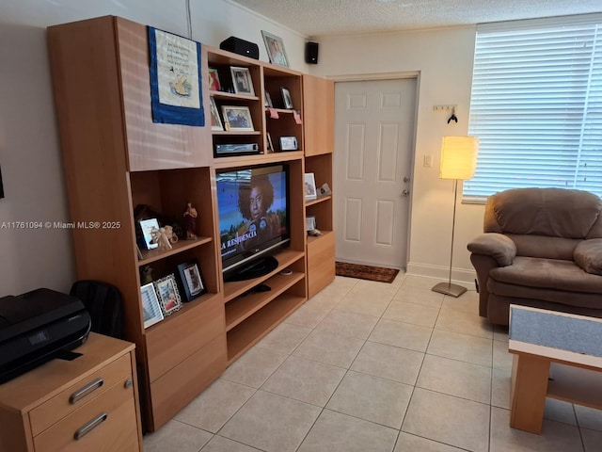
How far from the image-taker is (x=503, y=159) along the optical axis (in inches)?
151

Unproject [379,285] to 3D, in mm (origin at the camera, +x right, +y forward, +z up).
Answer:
(753, 3994, -573)

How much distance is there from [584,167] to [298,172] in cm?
247

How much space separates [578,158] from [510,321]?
212 cm

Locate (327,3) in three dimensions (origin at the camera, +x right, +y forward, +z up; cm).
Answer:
(20, 305, 163)

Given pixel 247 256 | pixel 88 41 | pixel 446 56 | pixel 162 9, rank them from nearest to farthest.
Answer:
pixel 88 41 → pixel 162 9 → pixel 247 256 → pixel 446 56

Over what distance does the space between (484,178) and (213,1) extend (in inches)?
109

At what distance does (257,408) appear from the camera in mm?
2229

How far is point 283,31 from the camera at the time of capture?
3.79 m

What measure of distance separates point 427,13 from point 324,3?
0.89 metres

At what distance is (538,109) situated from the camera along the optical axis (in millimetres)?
3645

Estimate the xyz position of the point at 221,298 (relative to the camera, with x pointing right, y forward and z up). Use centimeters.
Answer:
(-47, 245, -43)

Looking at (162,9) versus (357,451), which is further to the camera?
(162,9)

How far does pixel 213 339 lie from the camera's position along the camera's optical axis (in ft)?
7.93

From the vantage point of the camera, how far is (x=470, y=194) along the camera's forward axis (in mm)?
3977

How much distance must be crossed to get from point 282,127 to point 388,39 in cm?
155

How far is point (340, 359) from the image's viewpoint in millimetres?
2709

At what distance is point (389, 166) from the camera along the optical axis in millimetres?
4285

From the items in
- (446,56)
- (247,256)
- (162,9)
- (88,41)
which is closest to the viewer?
(88,41)

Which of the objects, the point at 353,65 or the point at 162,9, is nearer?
the point at 162,9

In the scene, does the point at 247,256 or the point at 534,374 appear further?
the point at 247,256

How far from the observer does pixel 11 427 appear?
1361 mm

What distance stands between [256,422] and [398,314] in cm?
162
